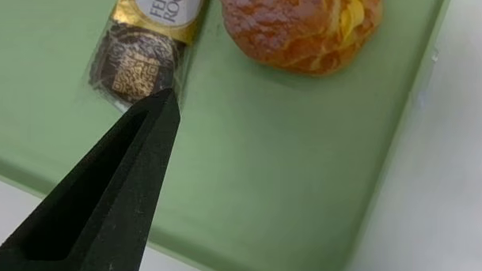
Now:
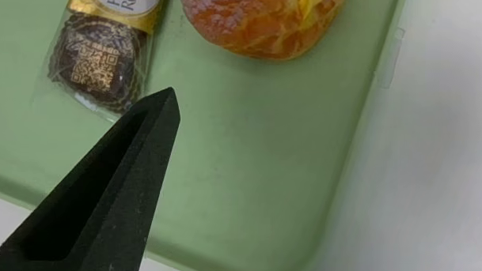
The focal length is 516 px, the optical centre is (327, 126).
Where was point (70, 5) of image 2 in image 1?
[114, 15]
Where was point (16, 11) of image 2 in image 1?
[54, 13]
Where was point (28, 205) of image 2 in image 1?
hidden
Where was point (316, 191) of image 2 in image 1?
[347, 204]
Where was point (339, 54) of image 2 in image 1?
[373, 71]
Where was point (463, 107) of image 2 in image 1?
out of view
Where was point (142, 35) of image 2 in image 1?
[181, 46]
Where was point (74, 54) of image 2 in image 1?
[116, 64]
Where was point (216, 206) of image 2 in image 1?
[249, 215]
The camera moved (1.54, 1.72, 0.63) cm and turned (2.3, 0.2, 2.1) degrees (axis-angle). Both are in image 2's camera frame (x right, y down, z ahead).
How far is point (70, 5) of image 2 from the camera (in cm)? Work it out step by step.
In image 1: (114, 15)
Lens distortion: small
Corrected for the turn = (114, 15) rotated by (-2.3, -0.2, -2.1) degrees = (110, 44)
Parallax in x = 110 - 70 = 40 px
Pixels from centre = 110 - 327 = -217 px
Depth = (focal length * move right - pixels from centre * move ahead) / parallax = (516 * 1.54 - (-217) * 0.63) / 40 = (794.64 - (-136.71)) / 40 = 931.35 / 40 = 23.3 cm
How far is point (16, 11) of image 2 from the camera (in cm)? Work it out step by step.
In image 1: (54, 13)
Lens distortion: small
Corrected for the turn = (54, 13) rotated by (-2.3, -0.2, -2.1) degrees = (50, 44)
Parallax in x = 50 - 16 = 34 px
Pixels from centre = 50 - 327 = -277 px
Depth = (focal length * move right - pixels from centre * move ahead) / parallax = (516 * 1.54 - (-277) * 0.63) / 34 = (794.64 - (-174.51)) / 34 = 969.15 / 34 = 28.5 cm
